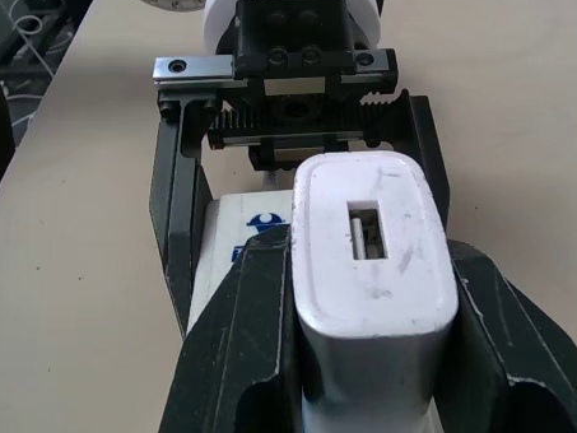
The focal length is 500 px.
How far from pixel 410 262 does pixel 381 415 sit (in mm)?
27

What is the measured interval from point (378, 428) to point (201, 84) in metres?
0.116

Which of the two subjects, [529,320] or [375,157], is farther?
[375,157]

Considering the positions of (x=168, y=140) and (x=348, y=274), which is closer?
(x=348, y=274)

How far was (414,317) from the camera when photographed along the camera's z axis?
67mm

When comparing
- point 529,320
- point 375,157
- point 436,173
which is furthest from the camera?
point 436,173

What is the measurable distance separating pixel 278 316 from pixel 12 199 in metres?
0.206

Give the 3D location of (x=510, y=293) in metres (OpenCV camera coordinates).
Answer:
(0.031, 0.011, 0.069)

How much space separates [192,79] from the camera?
0.155 meters

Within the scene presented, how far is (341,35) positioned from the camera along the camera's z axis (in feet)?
0.522

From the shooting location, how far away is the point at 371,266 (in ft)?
0.237

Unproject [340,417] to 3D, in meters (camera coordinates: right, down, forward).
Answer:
(0.008, 0.032, 0.080)

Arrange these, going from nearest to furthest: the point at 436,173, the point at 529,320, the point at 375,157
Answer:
1. the point at 529,320
2. the point at 375,157
3. the point at 436,173

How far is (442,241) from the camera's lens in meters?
0.075

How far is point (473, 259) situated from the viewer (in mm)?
77

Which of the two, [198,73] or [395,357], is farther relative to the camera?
[198,73]

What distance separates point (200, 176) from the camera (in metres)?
0.152

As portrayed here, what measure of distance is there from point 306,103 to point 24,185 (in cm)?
14.4

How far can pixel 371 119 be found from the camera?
6.93 inches

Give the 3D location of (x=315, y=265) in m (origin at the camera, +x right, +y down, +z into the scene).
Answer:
(0.004, 0.007, 0.072)

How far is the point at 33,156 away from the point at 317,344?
0.753ft

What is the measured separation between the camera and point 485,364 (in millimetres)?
62

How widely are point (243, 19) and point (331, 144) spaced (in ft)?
0.172
